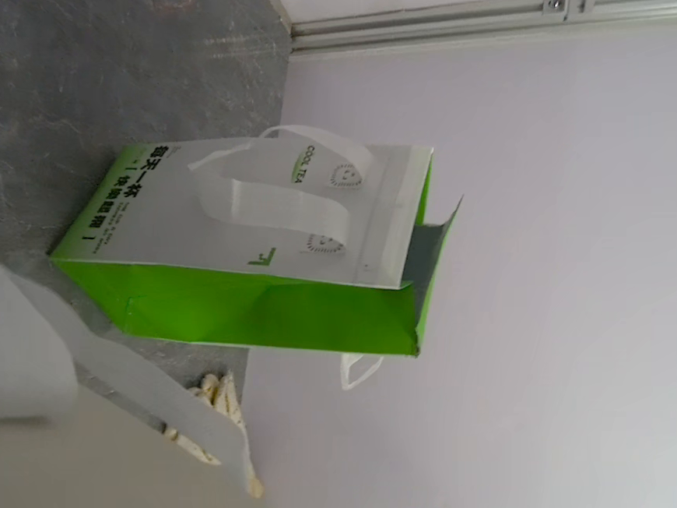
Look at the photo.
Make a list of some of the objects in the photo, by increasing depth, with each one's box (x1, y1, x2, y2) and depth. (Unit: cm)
- white paper bag: [64, 126, 432, 288], 31.4 cm
- green and white bag: [51, 126, 451, 355], 33.7 cm
- beige bundled object: [164, 373, 263, 499], 61.6 cm

